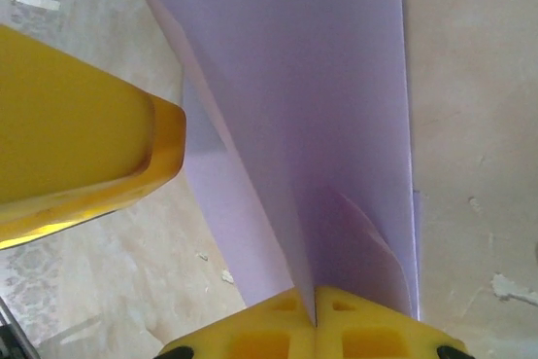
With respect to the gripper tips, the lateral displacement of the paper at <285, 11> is 7 mm to the left.
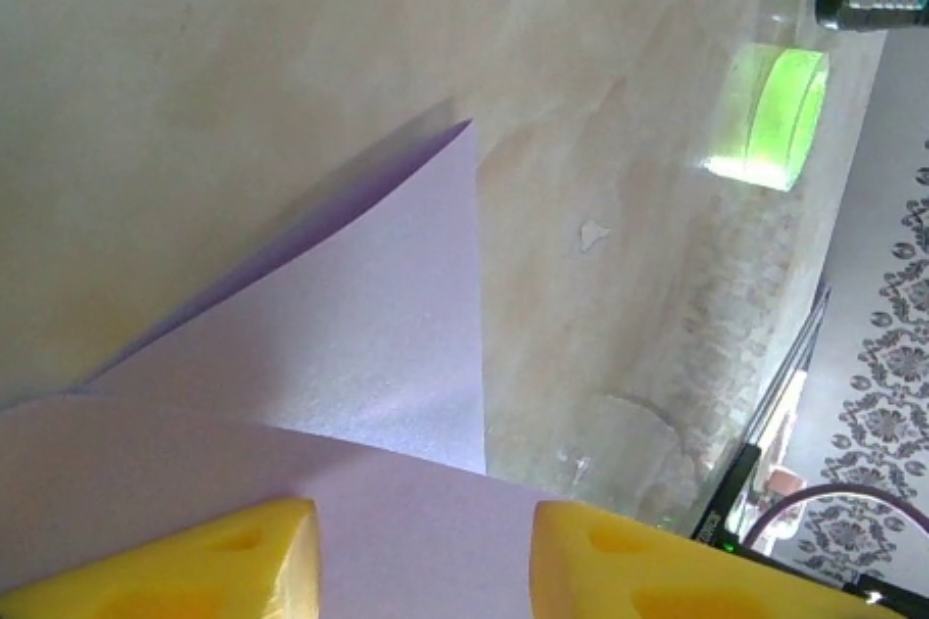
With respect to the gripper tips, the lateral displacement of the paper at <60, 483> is 31 mm to the left.
